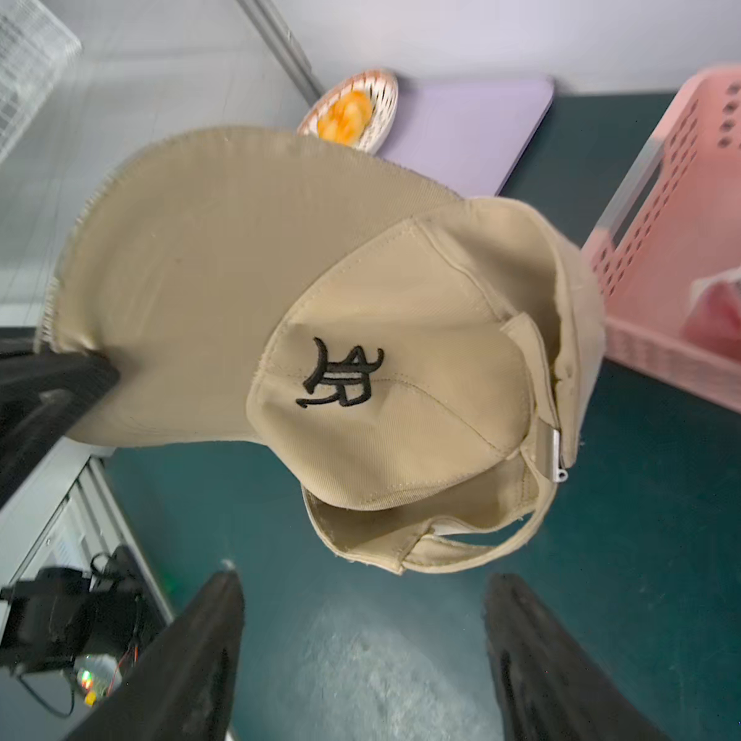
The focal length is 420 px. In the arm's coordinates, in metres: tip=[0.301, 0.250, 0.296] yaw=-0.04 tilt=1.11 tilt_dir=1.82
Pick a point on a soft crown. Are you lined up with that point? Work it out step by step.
Soft crown: at (402, 397)
Going straight down, the gripper lands at: (548, 635)
Offset right in the image ≈ -0.019 m
Offset up in the image ≈ 0.092 m
Image right, in the arm's axes = (cos(yaw), sin(yaw)) = (cos(-0.04), sin(-0.04)) = (0.999, -0.040)
Image up, in the arm's axes = (-sin(yaw), cos(yaw)) = (0.040, 0.999)
Move = offset right × image right + offset up × image up = -0.019 × (0.999, -0.040) + 0.092 × (0.040, 0.999) = (-0.015, 0.093) m
New position = tip + move = (0.301, 0.250) + (-0.015, 0.093) = (0.286, 0.343) m
Distance to move = √((-0.015)² + 0.093²) = 0.094 m
Lined up (within 0.02 m)? 0.094 ≥ 0.02, so no
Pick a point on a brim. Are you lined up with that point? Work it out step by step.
Brim: at (197, 269)
Going straight down, the gripper lands at: (548, 635)
Offset right in the image ≈ -0.053 m
Offset up in the image ≈ 0.100 m
Image right, in the arm's axes = (cos(yaw), sin(yaw)) = (cos(-0.04), sin(-0.04)) = (0.999, -0.040)
Image up, in the arm's axes = (-sin(yaw), cos(yaw)) = (0.040, 0.999)
Move = offset right × image right + offset up × image up = -0.053 × (0.999, -0.040) + 0.100 × (0.040, 0.999) = (-0.049, 0.102) m
New position = tip + move = (0.301, 0.250) + (-0.049, 0.102) = (0.252, 0.352) m
Distance to move = √((-0.049)² + 0.102²) = 0.113 m
Lined up (within 0.02 m)? 0.113 ≥ 0.02, so no
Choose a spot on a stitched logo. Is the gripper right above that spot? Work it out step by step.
Stitched logo: at (342, 382)
Going straight down, the gripper lands at: (548, 635)
Offset right in the image ≈ -0.038 m
Offset up in the image ≈ 0.091 m
Image right, in the arm's axes = (cos(yaw), sin(yaw)) = (cos(-0.04), sin(-0.04)) = (0.999, -0.040)
Image up, in the arm's axes = (-sin(yaw), cos(yaw)) = (0.040, 0.999)
Move = offset right × image right + offset up × image up = -0.038 × (0.999, -0.040) + 0.091 × (0.040, 0.999) = (-0.034, 0.092) m
New position = tip + move = (0.301, 0.250) + (-0.034, 0.092) = (0.267, 0.342) m
Distance to move = √((-0.034)² + 0.092²) = 0.098 m
Lined up (within 0.02 m)? 0.098 ≥ 0.02, so no
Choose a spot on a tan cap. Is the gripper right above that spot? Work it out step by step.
Tan cap: at (409, 308)
Going straight down, the gripper lands at: (548, 635)
Offset right in the image ≈ 0.003 m
Offset up in the image ≈ 0.110 m
Image right, in the arm's axes = (cos(yaw), sin(yaw)) = (cos(-0.04), sin(-0.04)) = (0.999, -0.040)
Image up, in the arm's axes = (-sin(yaw), cos(yaw)) = (0.040, 0.999)
Move = offset right × image right + offset up × image up = 0.003 × (0.999, -0.040) + 0.110 × (0.040, 0.999) = (0.007, 0.110) m
New position = tip + move = (0.301, 0.250) + (0.007, 0.110) = (0.308, 0.360) m
Distance to move = √(0.007² + 0.110²) = 0.110 m
Lined up (within 0.02 m)? 0.110 ≥ 0.02, so no
